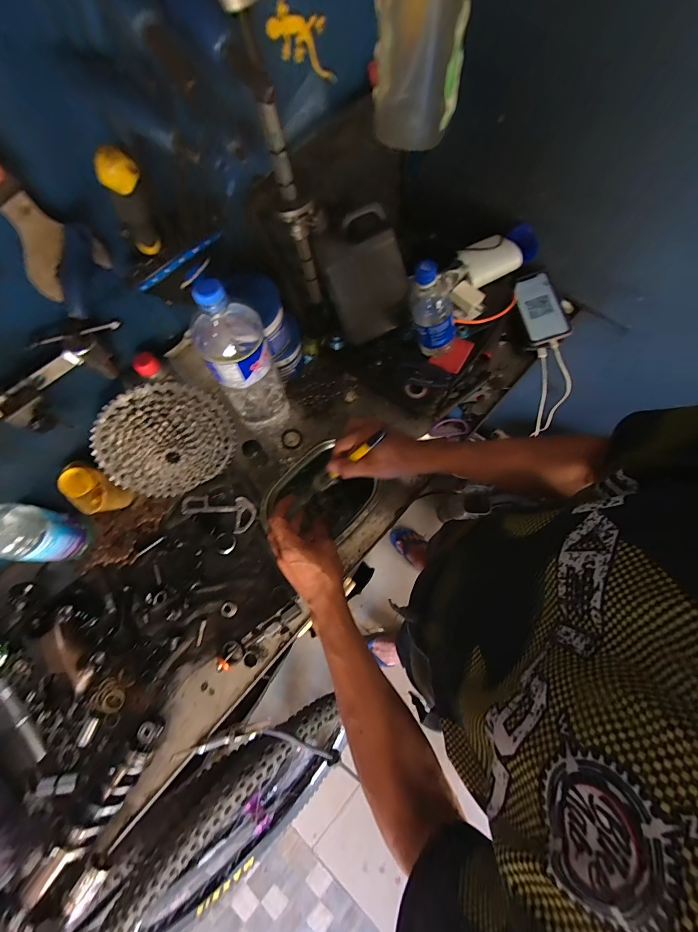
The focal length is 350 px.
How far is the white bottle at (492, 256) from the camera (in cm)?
67.0
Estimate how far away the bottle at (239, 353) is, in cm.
52.5
